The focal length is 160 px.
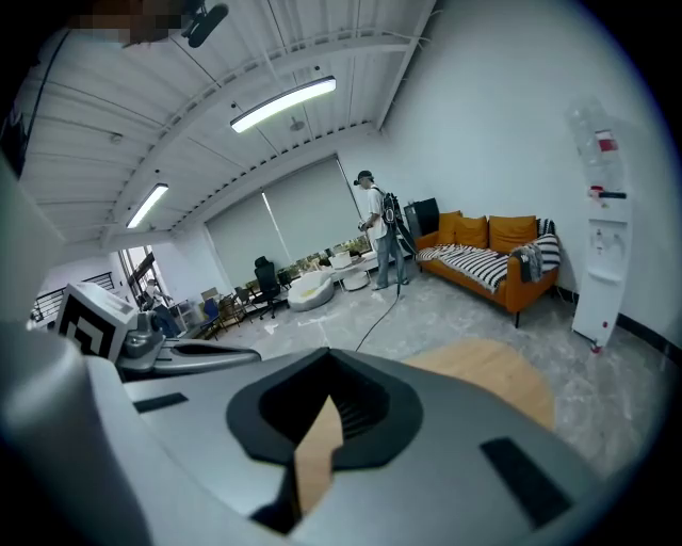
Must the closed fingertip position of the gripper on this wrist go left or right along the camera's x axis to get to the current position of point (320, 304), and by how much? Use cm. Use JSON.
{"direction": "left", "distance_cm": 19.9}

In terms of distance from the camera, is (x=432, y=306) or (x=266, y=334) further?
(x=266, y=334)

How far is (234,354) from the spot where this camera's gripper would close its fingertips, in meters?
0.10

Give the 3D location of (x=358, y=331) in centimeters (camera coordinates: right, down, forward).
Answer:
(27.6, 59.5, 164.4)

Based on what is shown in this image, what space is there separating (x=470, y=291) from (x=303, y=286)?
2.62 m

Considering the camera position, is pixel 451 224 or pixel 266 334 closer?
pixel 451 224

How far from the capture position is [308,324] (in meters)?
2.22

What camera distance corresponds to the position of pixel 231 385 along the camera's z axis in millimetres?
61

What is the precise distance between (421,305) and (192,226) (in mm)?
4841

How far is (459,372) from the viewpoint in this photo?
1.358 ft

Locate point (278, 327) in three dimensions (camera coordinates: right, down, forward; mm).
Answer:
(-867, 857, 2473)

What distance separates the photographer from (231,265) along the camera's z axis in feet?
11.33

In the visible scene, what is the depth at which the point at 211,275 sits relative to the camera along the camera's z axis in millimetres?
3438

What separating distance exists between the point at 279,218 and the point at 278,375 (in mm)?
3513

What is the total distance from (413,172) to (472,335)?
259.5 cm

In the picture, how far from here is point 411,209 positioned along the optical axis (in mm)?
2268

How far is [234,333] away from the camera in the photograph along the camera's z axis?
2912 mm

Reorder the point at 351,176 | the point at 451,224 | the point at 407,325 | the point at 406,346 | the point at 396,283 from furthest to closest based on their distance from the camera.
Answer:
the point at 351,176
the point at 396,283
the point at 451,224
the point at 407,325
the point at 406,346

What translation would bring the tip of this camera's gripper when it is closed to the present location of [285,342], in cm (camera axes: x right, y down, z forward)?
(-60.9, 83.3, 186.5)

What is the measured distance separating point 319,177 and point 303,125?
1370 millimetres

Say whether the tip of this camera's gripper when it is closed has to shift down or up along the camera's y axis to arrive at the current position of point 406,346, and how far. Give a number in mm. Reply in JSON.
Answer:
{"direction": "down", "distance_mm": 526}

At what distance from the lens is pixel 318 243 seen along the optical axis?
3330 millimetres

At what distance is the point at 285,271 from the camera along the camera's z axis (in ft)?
11.38

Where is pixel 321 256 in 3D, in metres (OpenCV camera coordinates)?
(-0.239, -0.390, 3.413)

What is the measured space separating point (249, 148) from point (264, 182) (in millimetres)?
886

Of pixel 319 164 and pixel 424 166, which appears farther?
pixel 319 164

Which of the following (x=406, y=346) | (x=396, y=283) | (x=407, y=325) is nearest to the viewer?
(x=406, y=346)
